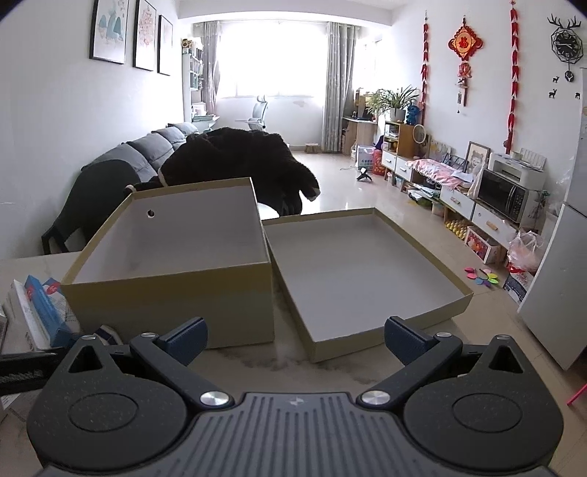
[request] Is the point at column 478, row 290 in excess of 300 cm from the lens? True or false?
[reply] false
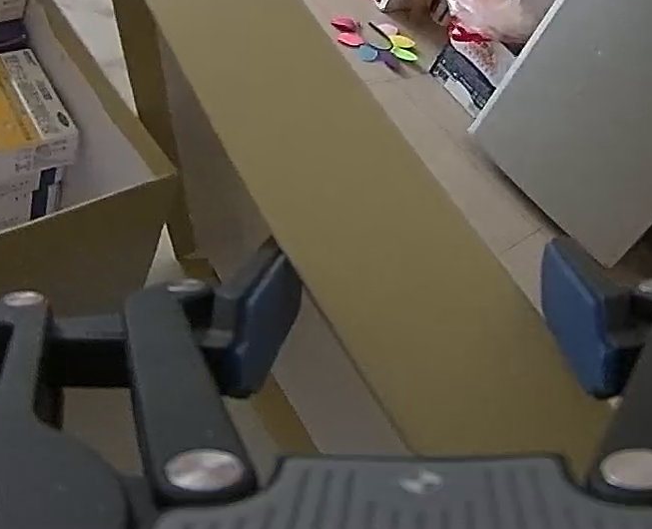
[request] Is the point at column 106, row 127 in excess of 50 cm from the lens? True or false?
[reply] false
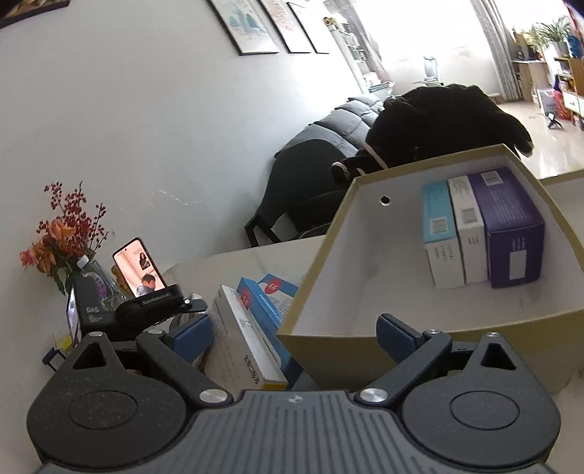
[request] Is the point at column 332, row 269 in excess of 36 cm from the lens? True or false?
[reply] false
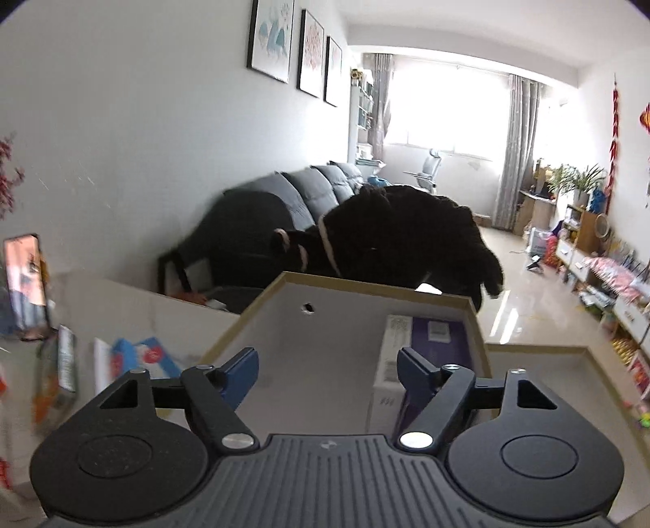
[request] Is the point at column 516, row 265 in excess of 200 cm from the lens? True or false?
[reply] true
